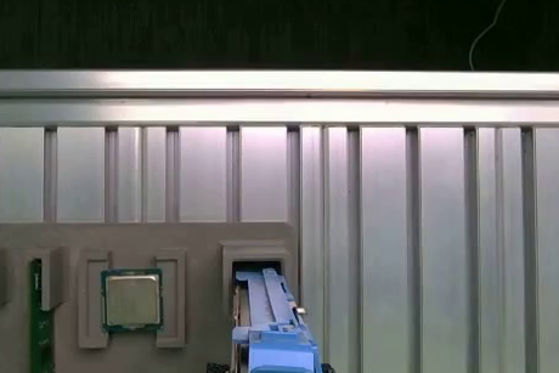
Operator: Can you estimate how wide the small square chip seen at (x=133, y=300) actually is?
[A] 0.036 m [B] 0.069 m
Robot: [A]
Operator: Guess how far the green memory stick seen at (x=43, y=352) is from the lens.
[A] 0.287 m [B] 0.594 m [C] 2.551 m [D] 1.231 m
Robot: [A]
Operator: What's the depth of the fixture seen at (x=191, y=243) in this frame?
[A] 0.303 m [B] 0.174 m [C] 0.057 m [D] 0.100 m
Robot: [A]
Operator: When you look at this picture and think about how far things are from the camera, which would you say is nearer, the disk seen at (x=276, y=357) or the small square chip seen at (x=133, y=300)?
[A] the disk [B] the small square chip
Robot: [A]
